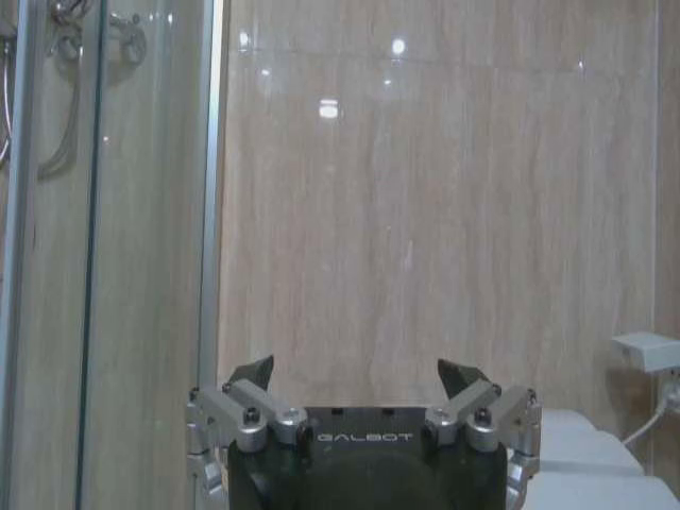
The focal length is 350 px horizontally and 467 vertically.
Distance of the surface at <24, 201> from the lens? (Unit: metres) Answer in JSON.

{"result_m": 0.342}

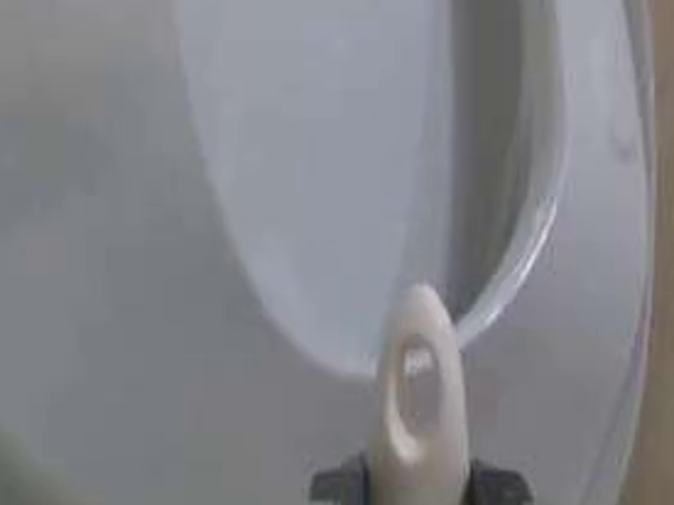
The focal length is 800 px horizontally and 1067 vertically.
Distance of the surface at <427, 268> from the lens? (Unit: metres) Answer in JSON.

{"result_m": 0.388}

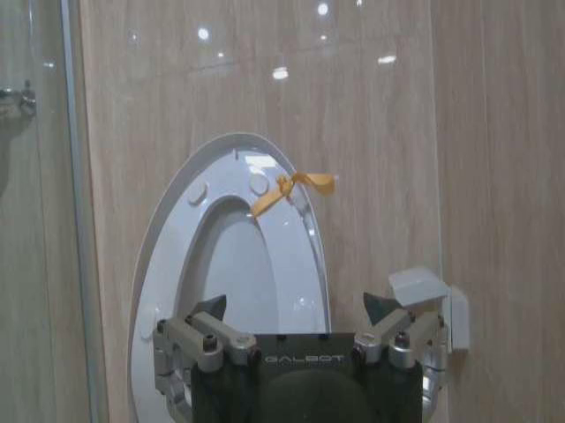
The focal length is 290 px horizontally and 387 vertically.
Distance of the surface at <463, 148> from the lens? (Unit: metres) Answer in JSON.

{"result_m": 0.589}

